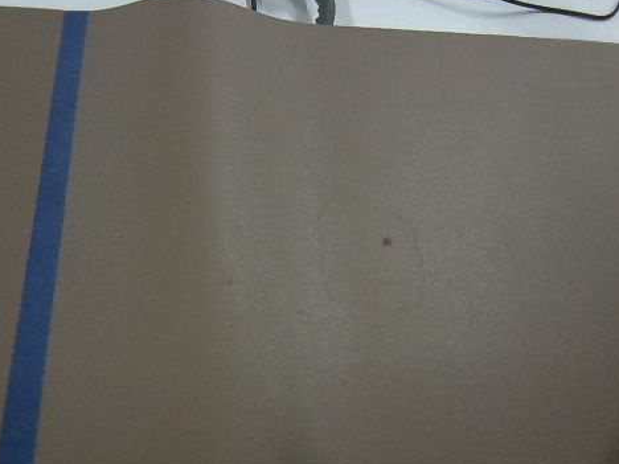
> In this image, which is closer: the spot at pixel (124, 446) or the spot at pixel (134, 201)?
the spot at pixel (124, 446)
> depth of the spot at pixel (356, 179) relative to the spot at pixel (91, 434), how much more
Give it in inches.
2.6 inches
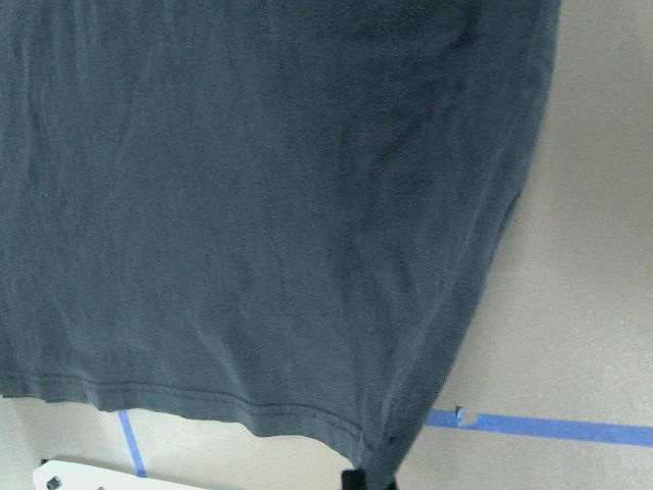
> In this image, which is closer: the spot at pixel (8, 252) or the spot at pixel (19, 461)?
the spot at pixel (8, 252)
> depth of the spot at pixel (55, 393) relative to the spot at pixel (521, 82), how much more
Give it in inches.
8.1 inches
